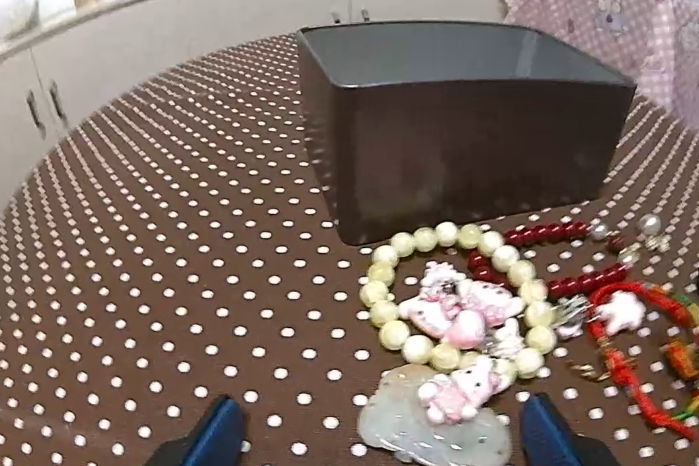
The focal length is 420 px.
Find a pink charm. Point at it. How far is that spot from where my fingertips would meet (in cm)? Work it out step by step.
Where the fingertips would meet: pixel (381, 399), depth: about 13.1 cm
Pink charm: pixel (467, 331), depth: about 12.3 cm
Ahead = object depth - fingertip depth = 12.3 - 13.1 = -0.8 cm
Right of the fingertips: about 2.6 cm
Down from the fingertips: about -2.3 cm
Total distance = sqrt(ahead^2 + right^2 + down^2) = sqrt((-0.8)^2 + 2.6^2 + (-2.3)^2) = 3.6 cm
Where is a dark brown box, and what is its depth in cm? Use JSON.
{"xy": [430, 124], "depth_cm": 13.4}
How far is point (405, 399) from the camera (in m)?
0.11
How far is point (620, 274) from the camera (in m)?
0.15
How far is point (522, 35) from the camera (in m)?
0.19
